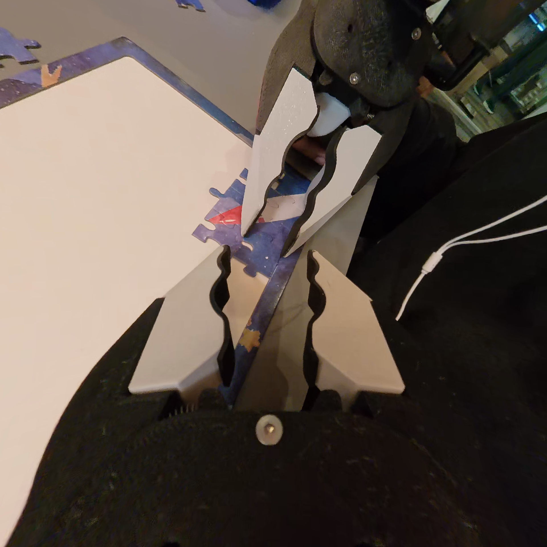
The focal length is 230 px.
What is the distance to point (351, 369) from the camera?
2.63 inches

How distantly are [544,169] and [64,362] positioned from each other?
307 mm

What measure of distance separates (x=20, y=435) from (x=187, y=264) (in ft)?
0.337

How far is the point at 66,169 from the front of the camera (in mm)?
137

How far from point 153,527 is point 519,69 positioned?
5565mm

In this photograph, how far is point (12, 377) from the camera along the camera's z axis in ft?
0.325

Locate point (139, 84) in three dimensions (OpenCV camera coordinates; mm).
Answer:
(-106, -149, 180)

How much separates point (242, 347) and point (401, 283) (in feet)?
0.449

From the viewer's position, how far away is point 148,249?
0.141m

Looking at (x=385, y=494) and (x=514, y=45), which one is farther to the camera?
(x=514, y=45)

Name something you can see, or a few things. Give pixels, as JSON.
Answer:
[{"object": "white cable", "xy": [429, 263]}]

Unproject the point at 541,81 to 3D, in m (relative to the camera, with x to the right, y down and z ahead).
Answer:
(3.799, -2.722, 3.250)

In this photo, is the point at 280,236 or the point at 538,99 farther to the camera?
the point at 538,99

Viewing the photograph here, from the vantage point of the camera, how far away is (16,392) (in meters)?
0.098

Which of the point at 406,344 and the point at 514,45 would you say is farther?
the point at 514,45

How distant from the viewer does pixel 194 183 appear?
0.563 ft

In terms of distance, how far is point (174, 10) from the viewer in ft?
0.752

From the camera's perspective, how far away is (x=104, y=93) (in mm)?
165
